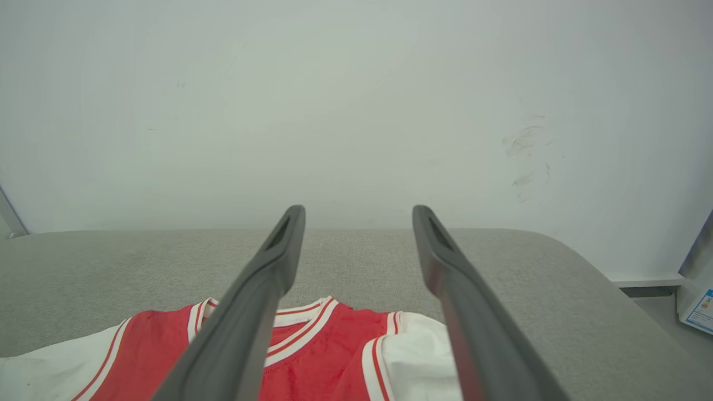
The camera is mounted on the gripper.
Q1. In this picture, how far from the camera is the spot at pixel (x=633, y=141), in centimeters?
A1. 58.1 centimeters

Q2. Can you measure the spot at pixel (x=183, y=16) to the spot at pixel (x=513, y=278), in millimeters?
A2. 731 millimeters

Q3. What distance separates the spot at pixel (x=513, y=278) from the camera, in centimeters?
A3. 35.5 centimeters

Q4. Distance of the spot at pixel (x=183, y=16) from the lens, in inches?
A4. 20.2 inches

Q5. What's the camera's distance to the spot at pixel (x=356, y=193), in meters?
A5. 0.645 meters

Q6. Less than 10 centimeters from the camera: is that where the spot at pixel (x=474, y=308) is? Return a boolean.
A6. true

